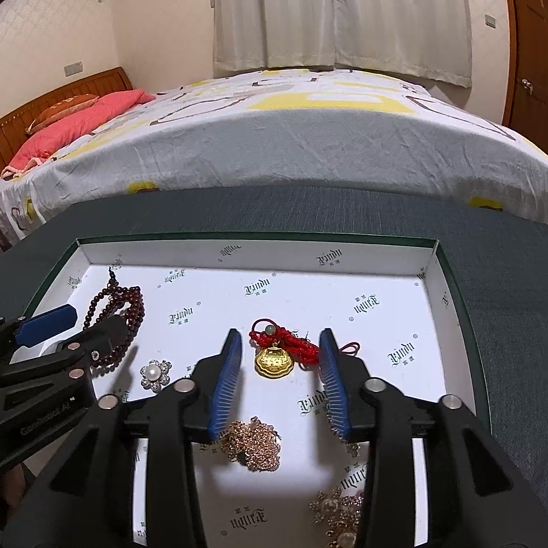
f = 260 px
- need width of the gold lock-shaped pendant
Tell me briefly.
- Looks like 0.8 inches.
